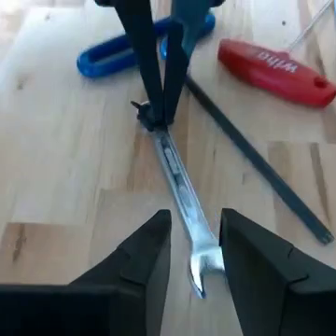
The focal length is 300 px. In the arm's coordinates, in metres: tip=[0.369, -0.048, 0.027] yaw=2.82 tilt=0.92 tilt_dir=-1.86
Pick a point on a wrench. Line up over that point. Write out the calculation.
Wrench: at (184, 200)
Going straight down, the gripper lands at: (198, 246)
Error right in the image: about -0.006 m
Error up in the image: about 0.023 m
Image right, in the arm's axes = (cos(yaw), sin(yaw)) = (cos(2.82), sin(2.82)) = (-0.949, 0.316)
Image up, in the arm's axes = (-sin(yaw), cos(yaw)) = (-0.316, -0.949)
Move = error right * image right + error up * image up = -0.006 * (-0.949, 0.316) + 0.023 * (-0.316, -0.949) = (-0.002, -0.024) m
Target = tip + move = (0.369, -0.048) + (-0.002, -0.024) = (0.367, -0.072) m
Distance to move = sqrt((-0.002)^2 + (-0.024)^2) = 0.024 m
Lined up before moving (within 0.02 m)? 0.024 >= 0.02, so no
